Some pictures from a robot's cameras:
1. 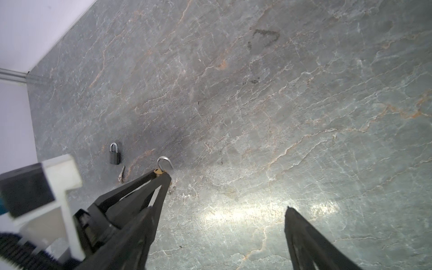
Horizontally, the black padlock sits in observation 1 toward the left.
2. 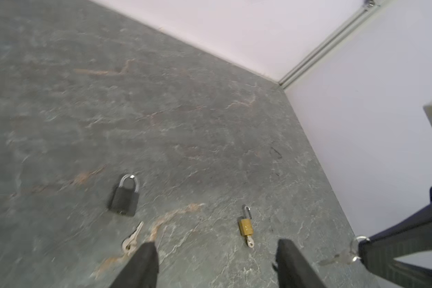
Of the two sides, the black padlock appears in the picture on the left.
